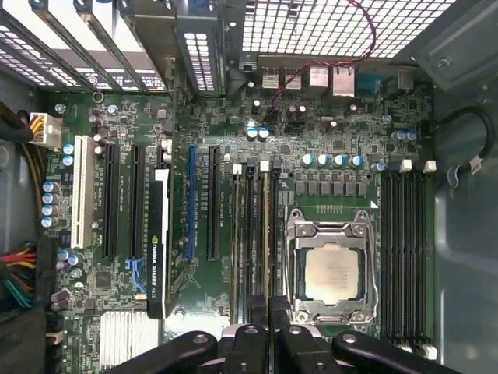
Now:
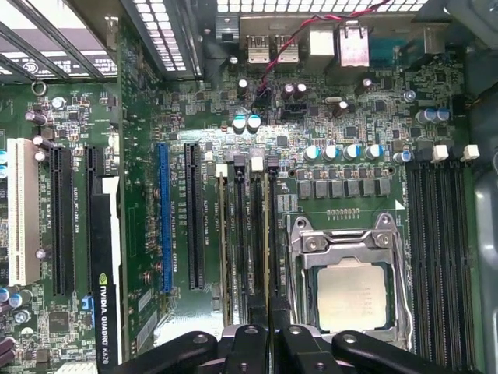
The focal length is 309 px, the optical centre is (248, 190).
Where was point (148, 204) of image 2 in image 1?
[183, 191]
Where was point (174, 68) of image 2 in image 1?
[205, 89]
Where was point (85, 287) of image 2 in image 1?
[126, 253]
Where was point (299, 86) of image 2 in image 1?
[300, 107]
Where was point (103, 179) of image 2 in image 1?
[156, 170]
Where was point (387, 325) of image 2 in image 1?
[359, 297]
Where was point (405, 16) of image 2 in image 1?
[383, 60]
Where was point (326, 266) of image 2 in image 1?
[313, 248]
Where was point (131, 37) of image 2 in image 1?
[181, 70]
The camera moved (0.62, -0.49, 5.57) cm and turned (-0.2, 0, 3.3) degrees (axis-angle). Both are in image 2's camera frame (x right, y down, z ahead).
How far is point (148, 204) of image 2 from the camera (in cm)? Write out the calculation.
Same point in image 1: (183, 191)
Lens distortion: small
With the camera's turn undone = (183, 191) rotated by (0.2, 0, -3.3) degrees = (183, 194)
Disparity in x = 183 - 148 = 35 px
Pixels from centre = 183 - 248 = -65 px
Depth = (focal length * move right - pixels from centre * move ahead) / disparity = (309 * 0.62 - (-65) * 5.57) / 35 = (191.58 - (-362.05)) / 35 = 553.63 / 35 = 15.8 cm
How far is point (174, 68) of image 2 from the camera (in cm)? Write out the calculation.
Same point in image 1: (205, 89)
Lens distortion: small
With the camera's turn undone = (205, 89) rotated by (0.2, 0, -3.3) degrees = (199, 90)
Disparity in x = 199 - 174 = 25 px
Pixels from centre = 199 - 248 = -49 px
Depth = (focal length * move right - pixels from centre * move ahead) / disparity = (309 * 0.62 - (-49) * 5.57) / 25 = (191.58 - (-272.93)) / 25 = 464.51 / 25 = 18.6 cm
